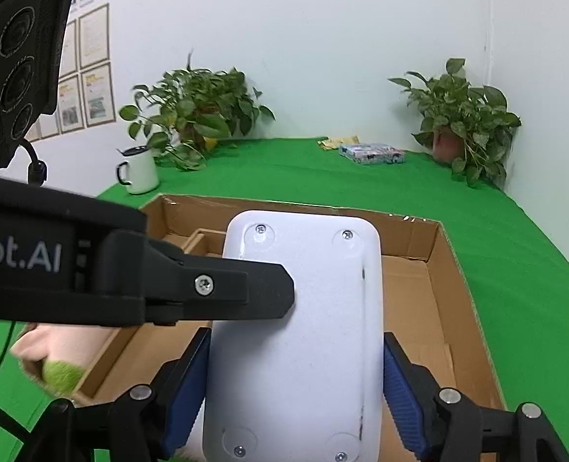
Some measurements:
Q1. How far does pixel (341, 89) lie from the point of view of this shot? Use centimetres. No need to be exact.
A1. 98 centimetres

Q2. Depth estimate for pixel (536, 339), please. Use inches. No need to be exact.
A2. 11 inches

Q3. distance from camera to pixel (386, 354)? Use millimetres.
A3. 102 millimetres

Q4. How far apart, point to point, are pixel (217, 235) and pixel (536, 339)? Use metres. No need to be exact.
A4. 0.45 metres

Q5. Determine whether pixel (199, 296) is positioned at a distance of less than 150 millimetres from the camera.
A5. Yes

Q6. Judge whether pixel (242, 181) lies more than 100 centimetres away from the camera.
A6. No

